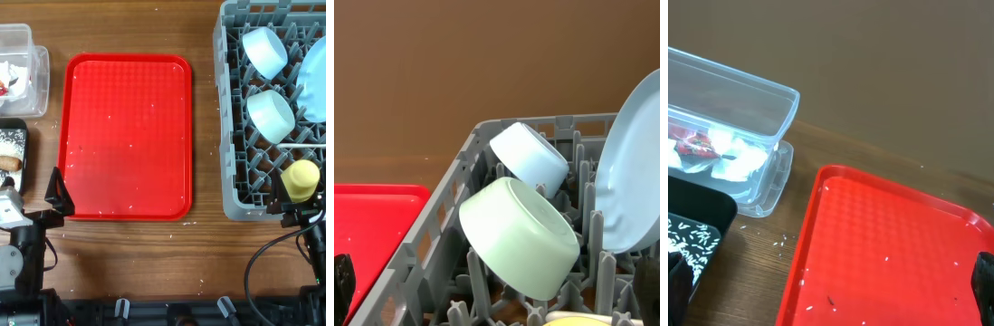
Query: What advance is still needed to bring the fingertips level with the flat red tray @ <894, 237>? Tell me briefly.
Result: About 9.4 inches, forward only.
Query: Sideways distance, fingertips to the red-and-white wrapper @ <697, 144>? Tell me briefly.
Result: Something like 5.6 inches to the left.
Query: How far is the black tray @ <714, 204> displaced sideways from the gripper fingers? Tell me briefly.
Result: 4.7 inches to the left, roughly.
